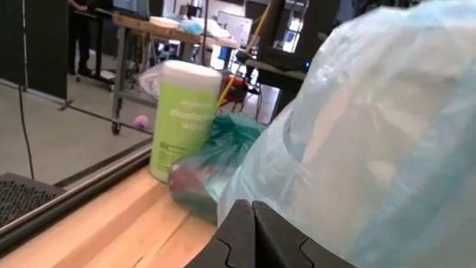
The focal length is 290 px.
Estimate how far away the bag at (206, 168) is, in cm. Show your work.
Physical span: about 17.9 cm
Opposite edges: (187, 207), (235, 114)
Span in pixels = sqrt((235 - 187)^2 + (207 - 114)^2) = 105 px
Depth = focal length * physical span / span in pixels = 290 * 17.9 / 105 = 49.4 cm
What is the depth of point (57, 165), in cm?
204.6
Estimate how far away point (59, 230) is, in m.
0.382
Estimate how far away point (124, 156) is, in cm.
239.0
